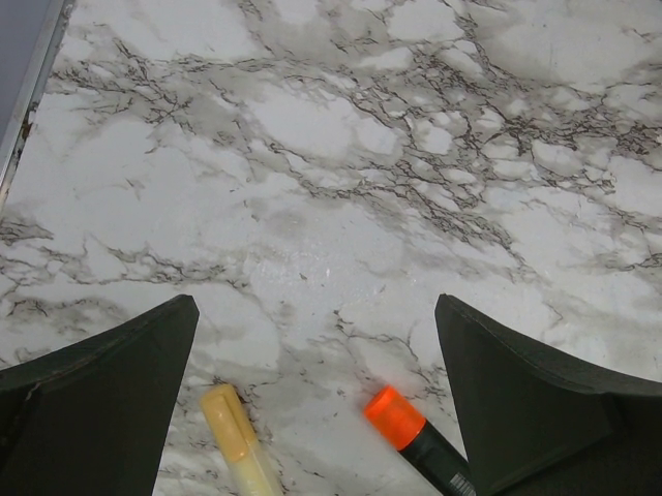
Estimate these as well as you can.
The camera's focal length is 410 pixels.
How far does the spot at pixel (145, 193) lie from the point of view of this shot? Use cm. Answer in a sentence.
The camera is 28.9 centimetres from the spot at pixel (145, 193).
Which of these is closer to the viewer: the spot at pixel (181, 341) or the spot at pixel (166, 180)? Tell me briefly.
Looks like the spot at pixel (181, 341).
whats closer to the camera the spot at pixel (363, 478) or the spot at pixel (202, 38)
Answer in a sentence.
The spot at pixel (363, 478) is closer to the camera.
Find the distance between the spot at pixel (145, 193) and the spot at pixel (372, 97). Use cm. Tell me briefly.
~18.1 centimetres
